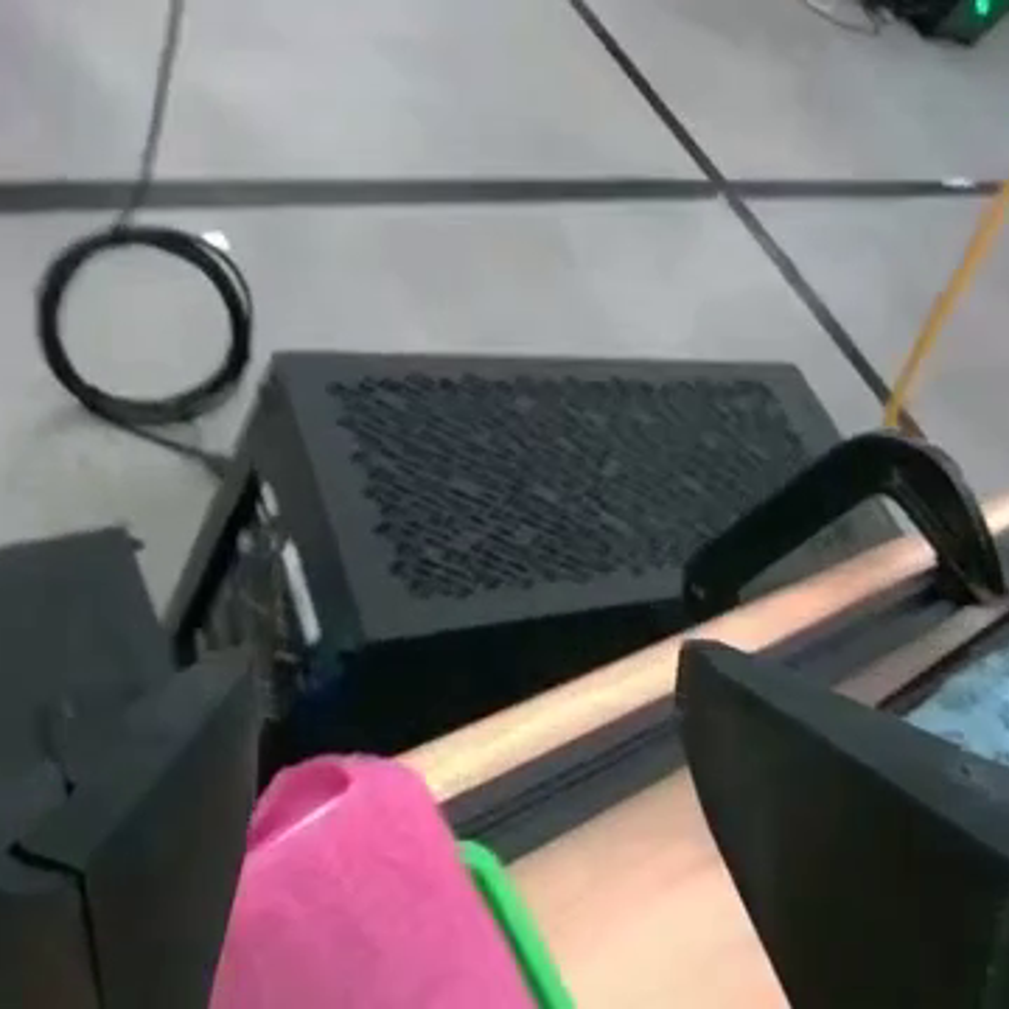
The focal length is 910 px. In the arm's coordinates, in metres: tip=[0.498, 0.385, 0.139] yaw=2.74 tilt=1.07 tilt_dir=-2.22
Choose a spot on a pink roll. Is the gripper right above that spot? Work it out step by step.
Pink roll: at (360, 875)
Going straight down, the gripper lands at: (278, 857)
Gap right in the picture ≈ 0.015 m
Gap up in the picture ≈ -0.002 m
Picture right, in the arm's axes = (cos(yaw), sin(yaw)) = (cos(2.74), sin(2.74)) = (-0.920, 0.391)
Picture up, in the arm's axes = (-sin(yaw), cos(yaw)) = (-0.391, -0.920)
Move = gap right · picture right + gap up · picture up = 0.015 · (-0.920, 0.391) + (-0.002) · (-0.391, -0.920) = (-0.013, 0.008) m
Goal = tip + move = (0.498, 0.385) + (-0.013, 0.008) = (0.485, 0.393) m
Length of the move = √((-0.013)² + 0.008²) = 0.015 m
Lined up (within 0.02 m)? 0.015 < 0.02, so yes
